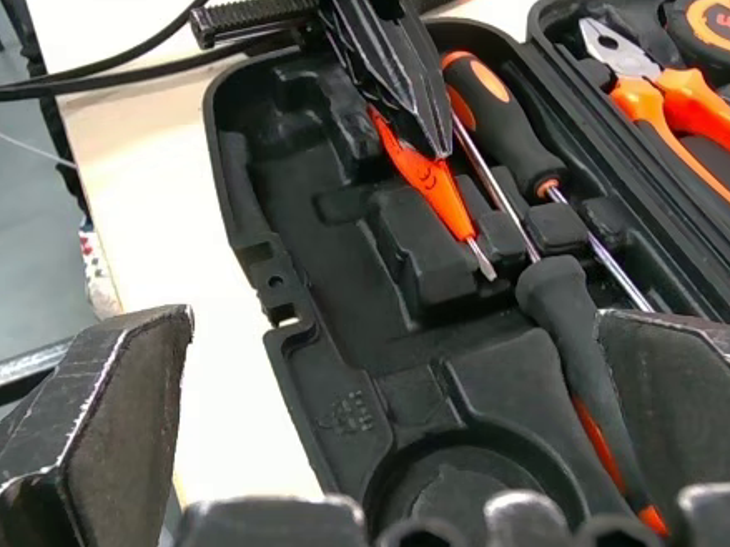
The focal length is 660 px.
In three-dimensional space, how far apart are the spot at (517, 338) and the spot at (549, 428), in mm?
about 31 millimetres
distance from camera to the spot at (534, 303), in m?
about 0.215 metres
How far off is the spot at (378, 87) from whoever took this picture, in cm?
about 25.3 centimetres
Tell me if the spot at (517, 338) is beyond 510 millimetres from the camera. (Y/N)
N
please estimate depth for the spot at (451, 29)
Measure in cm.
about 30.1 centimetres
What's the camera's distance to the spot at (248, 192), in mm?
about 240 millimetres
